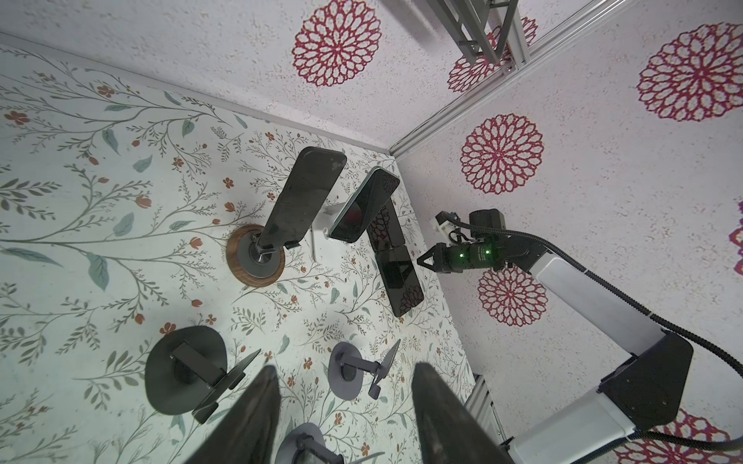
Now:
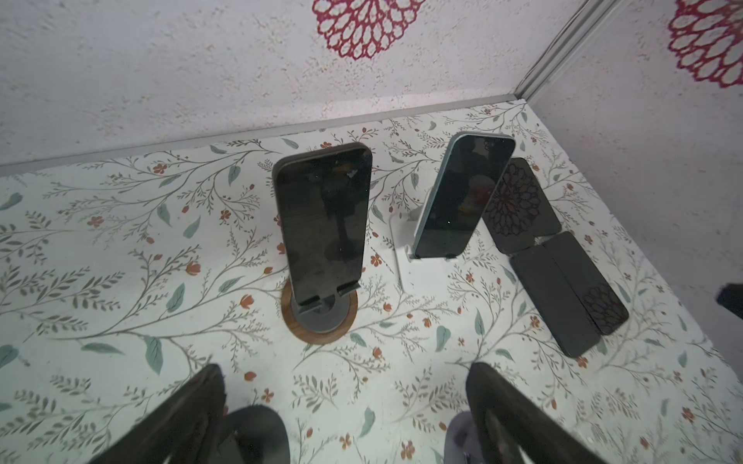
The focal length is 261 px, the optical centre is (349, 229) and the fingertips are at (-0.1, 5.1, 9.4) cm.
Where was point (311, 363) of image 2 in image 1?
[247, 300]
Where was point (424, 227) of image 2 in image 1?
[342, 217]
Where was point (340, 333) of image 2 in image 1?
[271, 281]
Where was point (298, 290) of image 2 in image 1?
[262, 237]
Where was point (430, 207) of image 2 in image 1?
[349, 206]
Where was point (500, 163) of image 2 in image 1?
[388, 193]
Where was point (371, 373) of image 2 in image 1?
[289, 312]
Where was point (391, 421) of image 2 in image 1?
[299, 344]
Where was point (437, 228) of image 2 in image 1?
[349, 220]
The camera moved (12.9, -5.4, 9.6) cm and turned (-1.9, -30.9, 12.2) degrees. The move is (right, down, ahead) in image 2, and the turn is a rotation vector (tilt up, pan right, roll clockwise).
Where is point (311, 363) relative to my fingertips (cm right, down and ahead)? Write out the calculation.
Same point in image 1: (247, 300)
Lens distortion: small
Corrected for the turn = (247, 300) rotated by (1.9, 30.9, -12.2) degrees = (408, 292)
Parallax in x = 408 − 311 = 97 px
Pixels from centre = 408 − 349 = 59 px
Depth = (focal length × move right − pixels from centre × move ahead) / parallax = (261 × 12.9 − 59 × 9.6) / 97 = (3366.9 − 566.4) / 97 = 2800.5 / 97 = 28.9 cm
Right of the camera ≈ -4.2 cm
Down from the camera ≈ 13.9 cm
Offset = (right, down, depth) − fingertips = (-4.2, 13.9, 28.9) − (-0.1, 5.1, 9.4) = (-4.1, 8.8, 19.5) cm
Between the fingers? no
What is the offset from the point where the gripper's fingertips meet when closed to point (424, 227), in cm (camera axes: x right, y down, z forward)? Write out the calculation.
Same point in image 1: (342, 217)
Lens distortion: small
Corrected for the turn = (342, 217) rotated by (1.9, 30.9, -12.2) degrees = (491, 191)
Parallax in x = 491 − 424 = 67 px
Pixels from centre = 491 − 349 = 142 px
Depth = (focal length × move right − pixels from centre × move ahead) / parallax = (261 × 12.9 − 142 × 9.6) / 67 = (3366.9 − 1363.2) / 67 = 2003.7 / 67 = 29.9 cm
Right of the camera = (x − centre x) × depth / focal length = (424 − 349) × 29.9 / 261 = 8.6 cm
Down from the camera = (y − centre y) × depth / focal length = (227 − 229) × 29.9 / 261 = -0.2 cm
Offset = (right, down, depth) − fingertips = (8.6, -0.2, 29.9) − (-0.1, 5.1, 9.4) = (8.7, -5.3, 20.5) cm
Between the fingers? no
